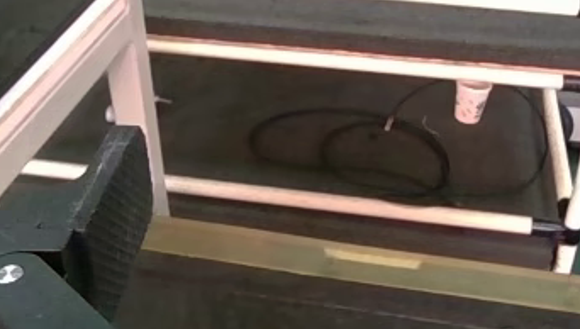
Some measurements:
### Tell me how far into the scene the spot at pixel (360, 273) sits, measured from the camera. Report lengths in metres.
0.603 m

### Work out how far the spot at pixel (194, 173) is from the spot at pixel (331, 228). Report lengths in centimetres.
27.1 cm

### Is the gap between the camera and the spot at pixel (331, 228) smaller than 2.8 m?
yes

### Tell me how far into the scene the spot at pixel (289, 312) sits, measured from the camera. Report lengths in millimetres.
566 mm

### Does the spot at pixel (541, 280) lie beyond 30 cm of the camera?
yes

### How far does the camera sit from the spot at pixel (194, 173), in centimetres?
133.0 cm

